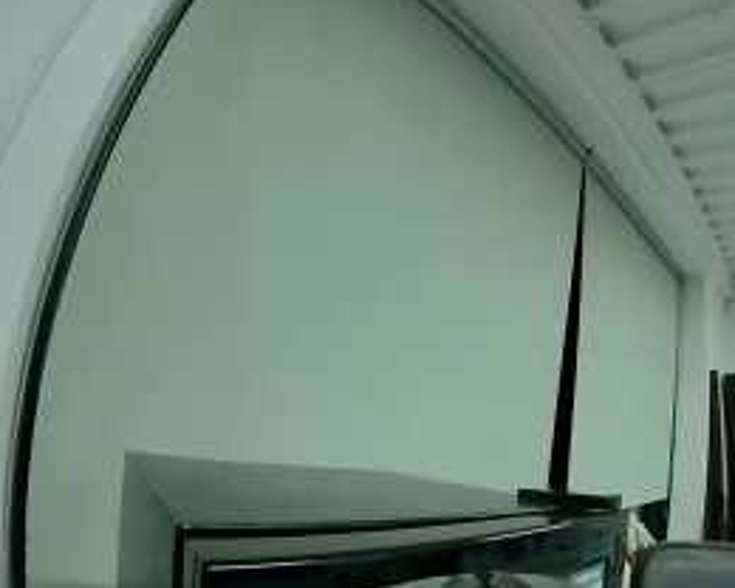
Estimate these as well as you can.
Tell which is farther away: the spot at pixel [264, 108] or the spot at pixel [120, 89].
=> spot at pixel [264, 108]
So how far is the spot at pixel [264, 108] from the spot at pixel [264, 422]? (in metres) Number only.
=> 0.695
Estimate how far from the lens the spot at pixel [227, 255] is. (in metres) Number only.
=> 0.897
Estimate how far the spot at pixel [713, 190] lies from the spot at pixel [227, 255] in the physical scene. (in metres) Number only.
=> 2.979
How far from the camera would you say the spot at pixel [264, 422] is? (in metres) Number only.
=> 0.884
